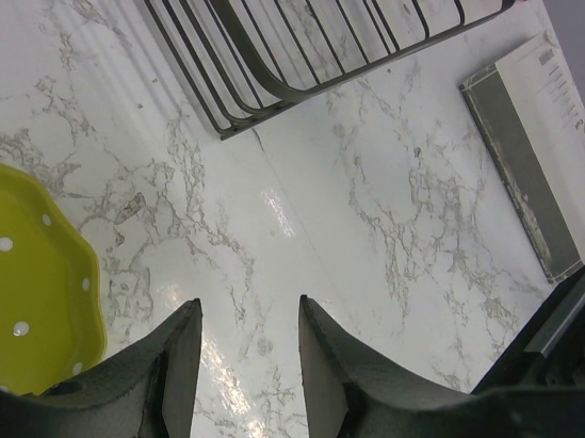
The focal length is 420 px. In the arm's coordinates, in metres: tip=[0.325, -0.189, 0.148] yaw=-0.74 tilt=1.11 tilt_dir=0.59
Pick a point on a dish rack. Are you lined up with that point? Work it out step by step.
Dish rack: pixel (250, 58)
Going straight down, the gripper lands at: (159, 319)
Gap right in the picture ~ 0.012 m
Gap up in the picture ~ 0.118 m
Picture right, in the arm's axes = (cos(yaw), sin(yaw)) = (cos(-0.74), sin(-0.74)) = (0.738, -0.674)
Picture up, in the arm's axes = (-sin(yaw), cos(yaw)) = (0.674, 0.738)
Move = gap right * picture right + gap up * picture up = 0.012 * (0.738, -0.674) + 0.118 * (0.674, 0.738) = (0.088, 0.079) m
Goal = tip + move = (0.325, -0.189) + (0.088, 0.079) = (0.413, -0.110) m
Length of the move = sqrt(0.088**2 + 0.079**2) = 0.118 m
Lined up (within 0.02 m)? 0.118 >= 0.02, so no
